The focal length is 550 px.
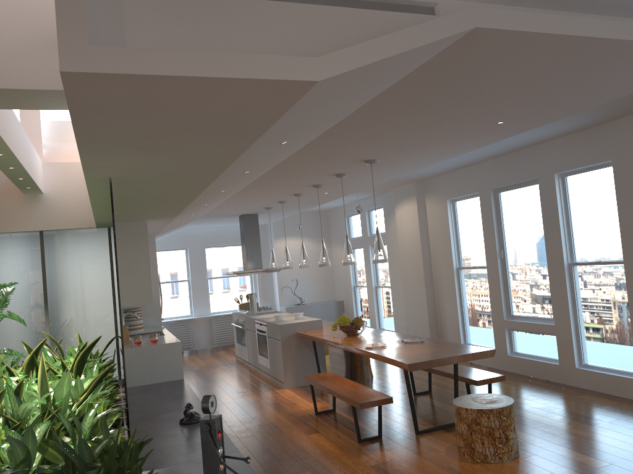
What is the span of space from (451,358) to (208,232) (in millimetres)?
8016

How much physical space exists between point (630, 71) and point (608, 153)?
2475mm

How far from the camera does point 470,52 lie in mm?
2606

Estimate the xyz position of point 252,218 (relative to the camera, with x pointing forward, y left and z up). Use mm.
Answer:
(9392, 1096, 312)

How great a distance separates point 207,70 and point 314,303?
9.81 meters

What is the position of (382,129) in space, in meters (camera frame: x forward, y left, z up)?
(4.01, -0.48, 0.79)

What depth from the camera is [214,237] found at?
11.8 m

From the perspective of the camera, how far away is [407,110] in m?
3.56

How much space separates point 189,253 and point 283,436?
23.1 feet

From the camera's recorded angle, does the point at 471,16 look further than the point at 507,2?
No

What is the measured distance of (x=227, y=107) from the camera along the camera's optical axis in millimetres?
2263

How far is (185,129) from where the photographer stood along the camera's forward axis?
8.34 feet

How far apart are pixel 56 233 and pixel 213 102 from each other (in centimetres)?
531

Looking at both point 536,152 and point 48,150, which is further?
point 48,150

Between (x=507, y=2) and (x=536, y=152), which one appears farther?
(x=536, y=152)

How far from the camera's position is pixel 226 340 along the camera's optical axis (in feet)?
38.1

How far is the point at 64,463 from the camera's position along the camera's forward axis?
285 centimetres

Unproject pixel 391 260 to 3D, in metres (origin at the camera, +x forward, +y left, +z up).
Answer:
(9.63, -1.32, -0.42)

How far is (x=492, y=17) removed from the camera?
234 centimetres

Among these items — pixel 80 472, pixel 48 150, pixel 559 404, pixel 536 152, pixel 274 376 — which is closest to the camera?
pixel 80 472

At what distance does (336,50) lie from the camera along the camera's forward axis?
7.27 ft

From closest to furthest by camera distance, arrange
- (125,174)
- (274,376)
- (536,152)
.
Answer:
(125,174) → (536,152) → (274,376)

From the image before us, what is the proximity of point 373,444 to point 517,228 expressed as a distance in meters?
3.41
